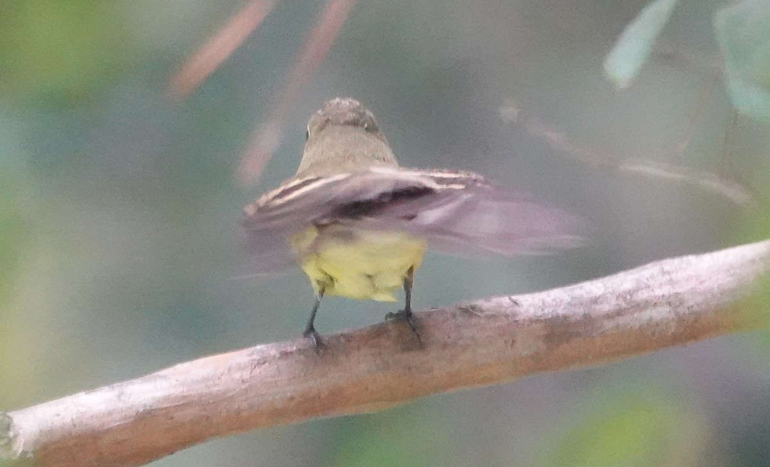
Seen from the camera, the small perched bird at (x=384, y=215) lies at a depth of 26.9cm.
The distance of the small perched bird at (x=384, y=215) from the spot at pixel (x=365, y=355) is about 8.1cm.
Looking through the camera, the spot at pixel (x=439, y=331) is about 34.4cm away.
The direct distance between the spot at pixel (x=180, y=377) and the spot at pixel (x=439, y=331) works out to 8.0cm.
The spot at pixel (x=253, y=358) appears at a camera distance of 33.3cm.
